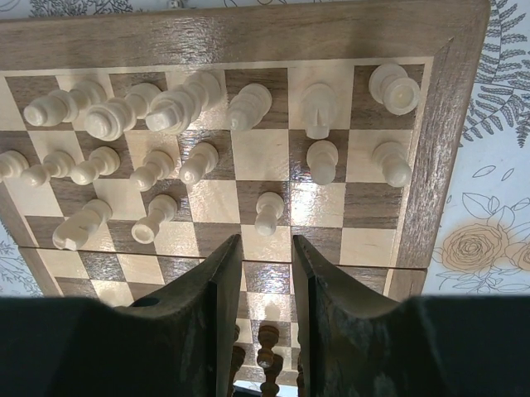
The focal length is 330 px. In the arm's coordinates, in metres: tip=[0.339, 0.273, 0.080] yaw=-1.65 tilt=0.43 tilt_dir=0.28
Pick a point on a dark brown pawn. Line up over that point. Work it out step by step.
Dark brown pawn: at (269, 334)
Going straight down, the gripper lands at: (273, 214)
Error right in the image ≈ -0.007 m
Error up in the image ≈ -0.114 m
Image right, in the arm's axes = (cos(yaw), sin(yaw)) = (cos(-1.65), sin(-1.65)) = (-0.079, -0.997)
Image up, in the arm's axes = (-sin(yaw), cos(yaw)) = (0.997, -0.079)
Move = error right · image right + error up · image up = -0.007 · (-0.079, -0.997) + (-0.114) · (0.997, -0.079) = (-0.113, 0.016) m
New position = tip + move = (0.339, 0.273) + (-0.113, 0.016) = (0.226, 0.289) m
Length of the move = √((-0.113)² + 0.016²) = 0.114 m
Lined up already (within 0.02 m)? 0.114 ≥ 0.02, so no
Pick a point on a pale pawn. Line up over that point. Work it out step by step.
Pale pawn: at (162, 208)
Going straight down, the gripper lands at: (273, 214)
Error right in the image ≈ -0.067 m
Error up in the image ≈ -0.004 m
Image right, in the arm's axes = (cos(yaw), sin(yaw)) = (cos(-1.65), sin(-1.65)) = (-0.079, -0.997)
Image up, in the arm's axes = (-sin(yaw), cos(yaw)) = (0.997, -0.079)
Move = error right · image right + error up · image up = -0.067 · (-0.079, -0.997) + (-0.004) · (0.997, -0.079) = (0.001, 0.067) m
New position = tip + move = (0.339, 0.273) + (0.001, 0.067) = (0.340, 0.340) m
Length of the move = √(0.001² + 0.067²) = 0.067 m
Lined up already (within 0.02 m)? 0.067 ≥ 0.02, so no
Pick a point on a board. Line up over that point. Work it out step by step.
Board: at (374, 229)
Going straight down, the gripper lands at: (273, 214)
Error right in the image ≈ 0.056 m
Error up in the image ≈ -0.017 m
Image right, in the arm's axes = (cos(yaw), sin(yaw)) = (cos(-1.65), sin(-1.65)) = (-0.079, -0.997)
Image up, in the arm's axes = (-sin(yaw), cos(yaw)) = (0.997, -0.079)
Move = error right · image right + error up · image up = 0.056 · (-0.079, -0.997) + (-0.017) · (0.997, -0.079) = (-0.021, -0.054) m
New position = tip + move = (0.339, 0.273) + (-0.021, -0.054) = (0.318, 0.219) m
Length of the move = √((-0.021)² + (-0.054)²) = 0.058 m
Lined up already (within 0.02 m)? 0.058 ≥ 0.02, so no
